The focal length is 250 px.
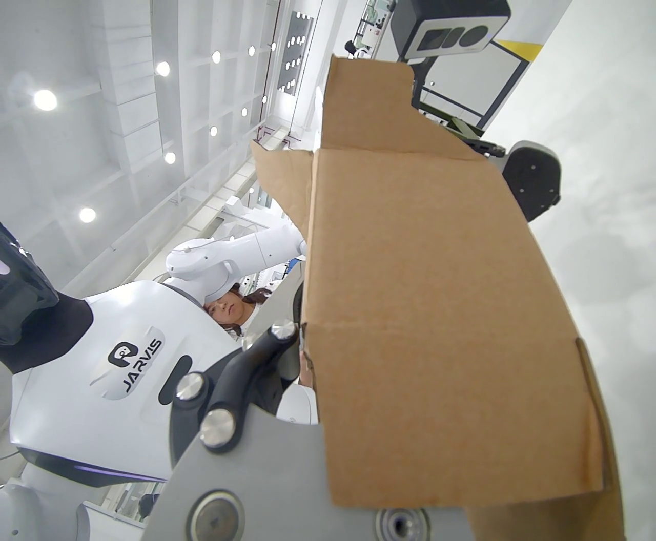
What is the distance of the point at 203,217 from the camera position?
5654mm

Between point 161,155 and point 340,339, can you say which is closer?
point 340,339

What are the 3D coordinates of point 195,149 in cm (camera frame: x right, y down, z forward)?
(-278.4, -232.9, 524.2)

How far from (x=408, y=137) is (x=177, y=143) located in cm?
590.5

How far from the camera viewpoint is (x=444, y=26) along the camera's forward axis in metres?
0.136

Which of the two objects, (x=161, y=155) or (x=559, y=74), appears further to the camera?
(x=161, y=155)

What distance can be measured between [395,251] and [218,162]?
692.9 centimetres

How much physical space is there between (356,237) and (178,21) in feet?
18.902

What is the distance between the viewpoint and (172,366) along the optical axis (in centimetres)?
33.8

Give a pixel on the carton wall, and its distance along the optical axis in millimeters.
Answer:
[434, 307], 67 millimeters

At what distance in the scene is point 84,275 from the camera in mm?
3851

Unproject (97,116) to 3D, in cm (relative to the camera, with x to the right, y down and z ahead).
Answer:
(-355.1, -220.1, 357.6)

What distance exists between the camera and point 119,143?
3.960m

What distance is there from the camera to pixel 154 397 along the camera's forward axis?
1.008 feet

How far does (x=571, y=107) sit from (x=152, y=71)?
5.757 meters

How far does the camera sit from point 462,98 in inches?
47.28

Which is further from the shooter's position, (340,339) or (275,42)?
(275,42)

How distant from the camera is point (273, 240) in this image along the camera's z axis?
540 millimetres
